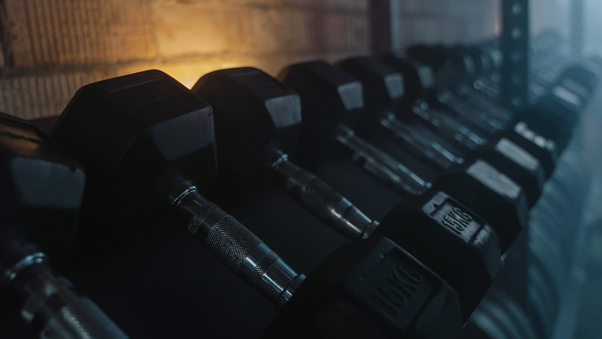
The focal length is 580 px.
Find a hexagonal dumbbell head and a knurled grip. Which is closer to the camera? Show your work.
Hexagonal dumbbell head: at (370, 297), depth ~ 35.8 cm
Knurled grip: at (234, 244), depth ~ 41.8 cm
Comparison: 35.8 < 41.8
Answer: hexagonal dumbbell head
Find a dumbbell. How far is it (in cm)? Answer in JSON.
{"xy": [271, 150], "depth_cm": 53.4}
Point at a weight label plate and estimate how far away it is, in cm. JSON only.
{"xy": [398, 287], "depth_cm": 37.7}
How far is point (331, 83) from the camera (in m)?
0.627
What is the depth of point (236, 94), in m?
0.512
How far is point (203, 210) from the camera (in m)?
0.434
